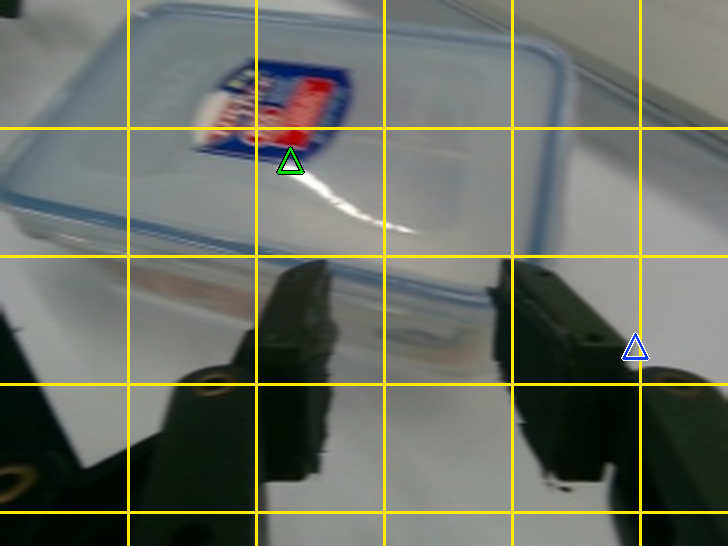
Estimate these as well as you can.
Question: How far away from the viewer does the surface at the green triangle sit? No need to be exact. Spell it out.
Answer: Seventeen centimetres

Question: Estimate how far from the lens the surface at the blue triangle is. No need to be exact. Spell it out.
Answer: Twenty centimetres

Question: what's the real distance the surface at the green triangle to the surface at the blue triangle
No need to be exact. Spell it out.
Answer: Fifteen centimetres

